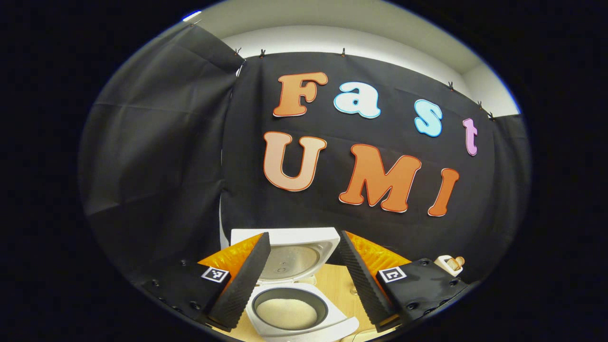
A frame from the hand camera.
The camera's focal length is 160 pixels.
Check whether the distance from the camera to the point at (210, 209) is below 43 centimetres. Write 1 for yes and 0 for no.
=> 0
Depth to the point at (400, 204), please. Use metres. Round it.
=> 0.61 metres
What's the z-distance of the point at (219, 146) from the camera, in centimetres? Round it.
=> 79 centimetres
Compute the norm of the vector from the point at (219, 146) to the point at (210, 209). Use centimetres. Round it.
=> 43 centimetres
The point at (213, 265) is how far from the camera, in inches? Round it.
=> 3 inches
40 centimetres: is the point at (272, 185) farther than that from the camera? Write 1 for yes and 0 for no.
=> 1
